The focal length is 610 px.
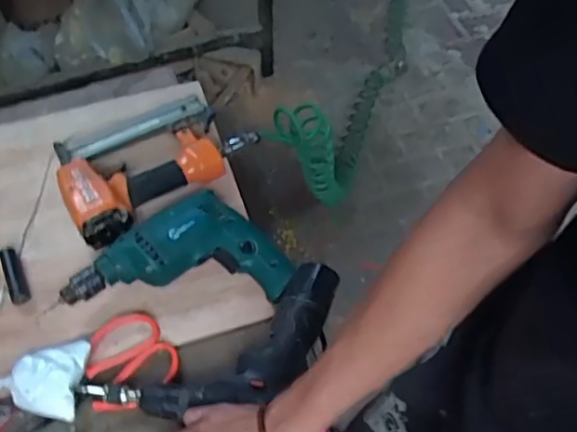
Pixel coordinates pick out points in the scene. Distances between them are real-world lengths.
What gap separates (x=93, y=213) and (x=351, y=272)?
903 mm

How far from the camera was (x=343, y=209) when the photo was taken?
1610 millimetres

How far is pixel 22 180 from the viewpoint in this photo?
2.612 ft

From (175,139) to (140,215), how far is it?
0.371 ft

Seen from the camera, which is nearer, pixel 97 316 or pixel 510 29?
pixel 510 29

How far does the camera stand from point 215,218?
2.284ft

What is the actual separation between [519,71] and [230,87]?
1.539 m

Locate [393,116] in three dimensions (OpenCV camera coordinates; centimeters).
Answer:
(30.5, -28.6, 181.5)

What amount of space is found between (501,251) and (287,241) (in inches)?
45.31

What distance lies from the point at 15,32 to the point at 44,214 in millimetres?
980

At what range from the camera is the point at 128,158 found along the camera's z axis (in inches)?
31.25

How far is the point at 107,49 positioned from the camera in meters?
1.633

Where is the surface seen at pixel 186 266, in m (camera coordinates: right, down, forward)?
(-0.116, 0.058, 0.687)

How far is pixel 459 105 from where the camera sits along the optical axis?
182.9 cm

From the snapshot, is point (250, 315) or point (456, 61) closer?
point (250, 315)

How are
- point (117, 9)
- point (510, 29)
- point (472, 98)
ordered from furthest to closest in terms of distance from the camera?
point (472, 98)
point (117, 9)
point (510, 29)

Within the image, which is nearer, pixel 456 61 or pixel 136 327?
pixel 136 327

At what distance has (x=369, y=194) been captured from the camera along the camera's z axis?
1649mm

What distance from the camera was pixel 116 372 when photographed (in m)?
0.643

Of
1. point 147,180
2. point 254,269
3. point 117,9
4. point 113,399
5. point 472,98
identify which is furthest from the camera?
point 472,98

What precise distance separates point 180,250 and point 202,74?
1.192 meters

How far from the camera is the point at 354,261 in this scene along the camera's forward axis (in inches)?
60.02

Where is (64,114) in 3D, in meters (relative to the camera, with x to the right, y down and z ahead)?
(-0.309, -0.138, 0.849)
